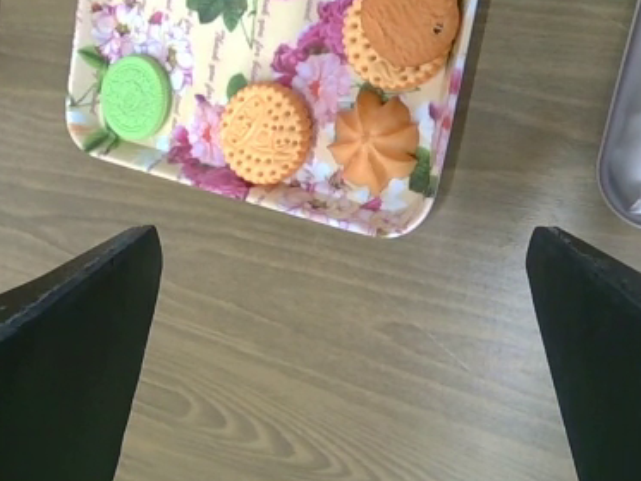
Can you tell me which is farther away, the spot at pixel (530, 172) or the spot at pixel (353, 385)? -> The spot at pixel (353, 385).
Would you say the spot at pixel (26, 30) lies more than 0.8 metres from where the camera is? -> No.
0.71 metres: is the spot at pixel (435, 392) farther than that from the camera? -> No.
The spot at pixel (103, 2) is how far from the camera? -> About 0.353 metres.
Answer this for the image: the spot at pixel (119, 143) closer to the camera than the spot at pixel (521, 447)? -> No.
Compute the norm of the vector from the spot at pixel (119, 143) to the spot at pixel (435, 392). -> About 0.207 metres.
In the actual world, the spot at pixel (530, 172) is how far from the spot at pixel (521, 447)? -> About 0.118 metres.
